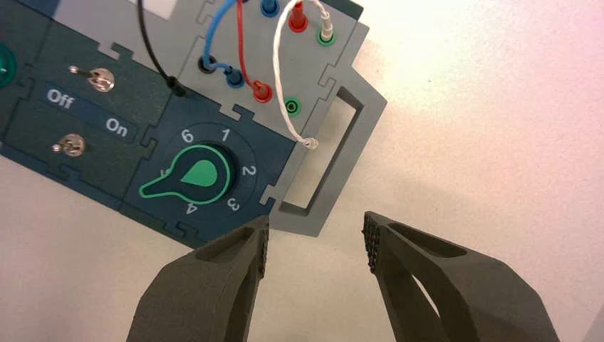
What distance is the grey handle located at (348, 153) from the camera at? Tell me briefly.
Approximately 9.0 inches.
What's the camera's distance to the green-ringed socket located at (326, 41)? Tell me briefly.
Roughly 8.7 inches from the viewpoint.
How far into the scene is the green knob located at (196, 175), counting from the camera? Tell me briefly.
Close to 8.2 inches.
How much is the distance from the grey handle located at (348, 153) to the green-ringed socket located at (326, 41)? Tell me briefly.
About 3.3 inches apart.
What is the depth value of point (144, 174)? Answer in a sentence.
That's 9.0 inches.
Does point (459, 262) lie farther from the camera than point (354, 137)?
No.
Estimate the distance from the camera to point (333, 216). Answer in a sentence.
It's roughly 12.6 inches from the lens.
